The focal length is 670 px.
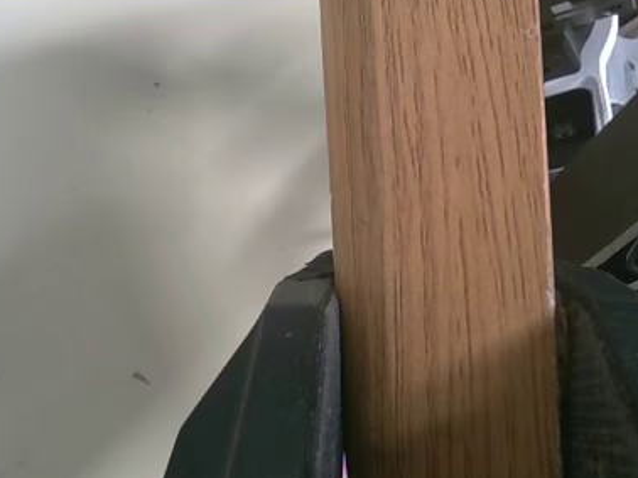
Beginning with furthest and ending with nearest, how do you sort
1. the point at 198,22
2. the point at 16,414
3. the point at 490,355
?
the point at 198,22, the point at 16,414, the point at 490,355

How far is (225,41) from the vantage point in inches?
13.10

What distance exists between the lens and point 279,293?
0.295 ft

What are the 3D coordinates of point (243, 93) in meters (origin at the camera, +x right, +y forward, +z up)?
(-0.036, 0.327, 0.071)

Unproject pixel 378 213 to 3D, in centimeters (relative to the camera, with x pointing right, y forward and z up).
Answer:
(0.7, 8.1, 0.3)

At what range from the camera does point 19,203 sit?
0.757 feet

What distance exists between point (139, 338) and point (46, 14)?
13.3cm

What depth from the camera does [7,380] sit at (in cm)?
20.7

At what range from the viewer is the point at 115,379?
9.03 inches

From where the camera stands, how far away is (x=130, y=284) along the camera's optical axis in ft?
0.809

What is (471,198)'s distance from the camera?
0.081 m

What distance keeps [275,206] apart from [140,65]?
8.5 cm

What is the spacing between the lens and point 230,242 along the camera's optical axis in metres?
0.287

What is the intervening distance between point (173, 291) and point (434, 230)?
19.2 centimetres

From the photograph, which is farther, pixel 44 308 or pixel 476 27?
pixel 44 308

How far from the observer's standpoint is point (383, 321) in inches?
3.07

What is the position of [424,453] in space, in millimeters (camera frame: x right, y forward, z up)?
(13, 79, -26)

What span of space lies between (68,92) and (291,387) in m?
0.226

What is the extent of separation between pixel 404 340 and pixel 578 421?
0.023 m

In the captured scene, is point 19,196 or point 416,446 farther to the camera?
point 19,196

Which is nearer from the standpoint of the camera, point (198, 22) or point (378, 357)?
point (378, 357)

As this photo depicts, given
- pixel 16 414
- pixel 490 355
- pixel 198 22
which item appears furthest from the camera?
pixel 198 22

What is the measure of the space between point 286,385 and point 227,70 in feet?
0.913
